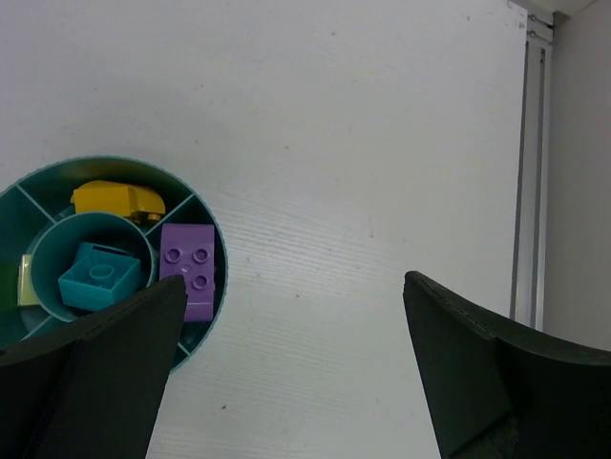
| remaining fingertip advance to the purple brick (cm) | 6 |
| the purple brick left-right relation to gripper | left |
